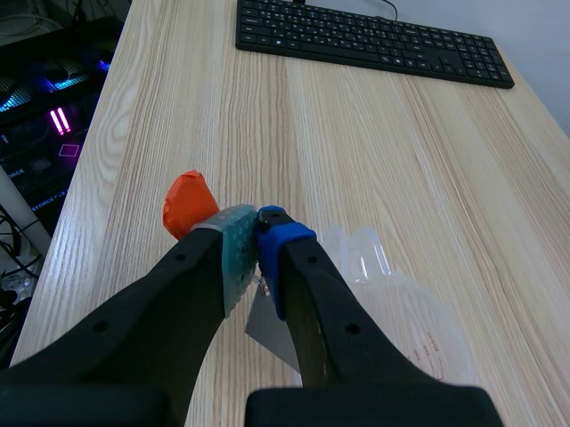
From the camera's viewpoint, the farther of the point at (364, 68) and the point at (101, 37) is the point at (101, 37).
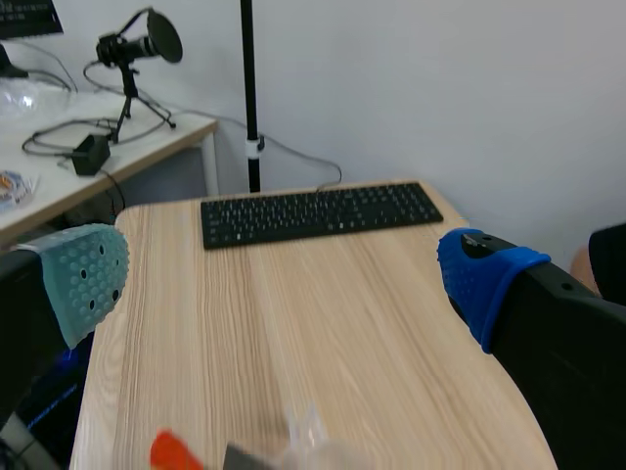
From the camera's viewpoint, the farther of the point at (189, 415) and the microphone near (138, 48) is the microphone near (138, 48).
